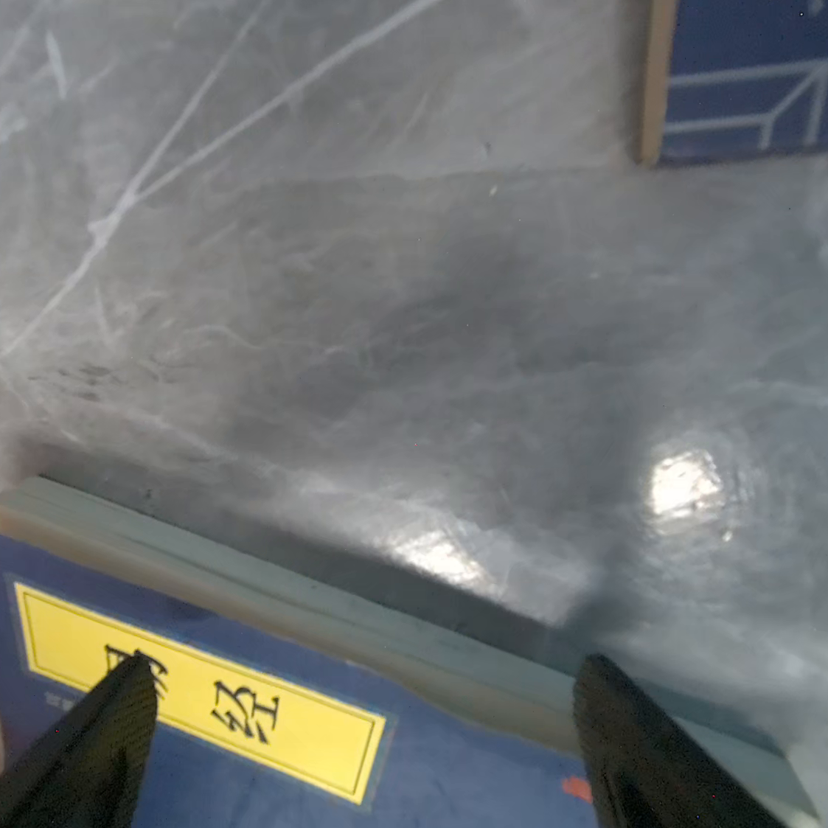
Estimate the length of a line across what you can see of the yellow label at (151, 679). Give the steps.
Real size ~ 9.0 cm
Edge pixels: (23, 632), (374, 761)
Apparent size = sqrt((374 - 23)**2 + (761 - 632)**2) = 374 px
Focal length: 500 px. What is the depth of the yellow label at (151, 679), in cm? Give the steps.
Distance = focal length * real size / apparent size = 500 * 9.0 / 374 = 12.0 cm
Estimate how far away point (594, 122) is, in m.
0.081
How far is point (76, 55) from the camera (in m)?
0.099
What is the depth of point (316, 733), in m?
0.112
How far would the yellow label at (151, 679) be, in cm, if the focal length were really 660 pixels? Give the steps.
Distance = focal length * real size / apparent size = 660 * 9.0 / 374 = 15.9 cm
